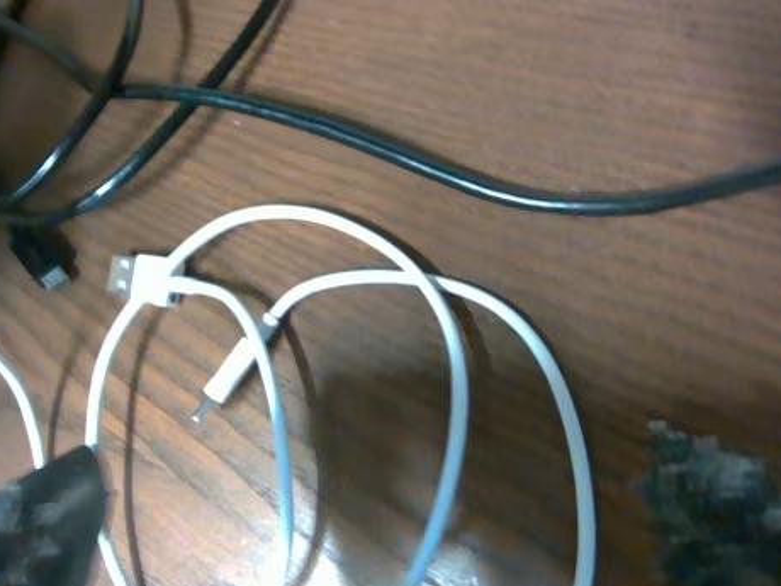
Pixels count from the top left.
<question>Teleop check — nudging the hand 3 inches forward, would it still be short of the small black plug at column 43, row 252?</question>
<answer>Yes</answer>
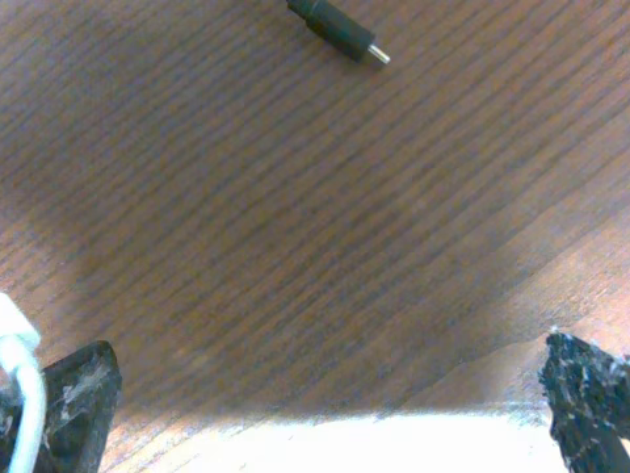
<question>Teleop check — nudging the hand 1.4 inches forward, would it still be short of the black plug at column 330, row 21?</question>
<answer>Yes</answer>
